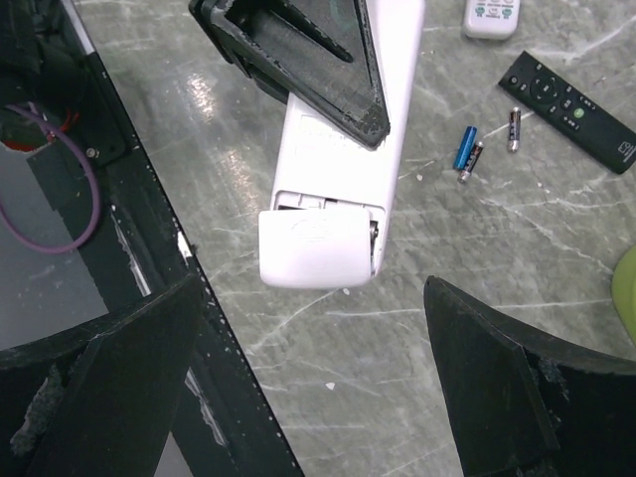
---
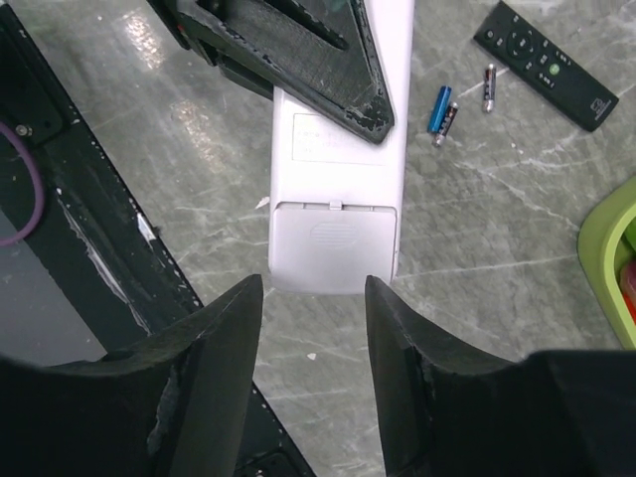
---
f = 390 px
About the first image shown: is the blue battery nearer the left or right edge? right
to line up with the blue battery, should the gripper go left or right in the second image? right
